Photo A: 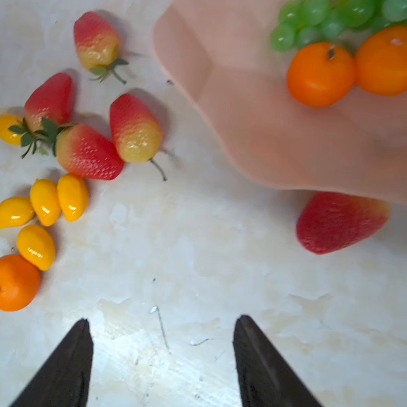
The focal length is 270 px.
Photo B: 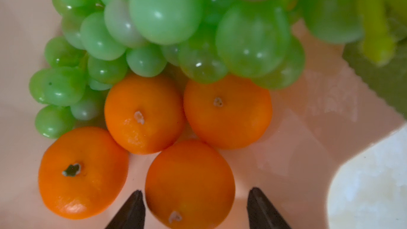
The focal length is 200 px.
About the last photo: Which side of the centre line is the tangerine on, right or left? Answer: Left.
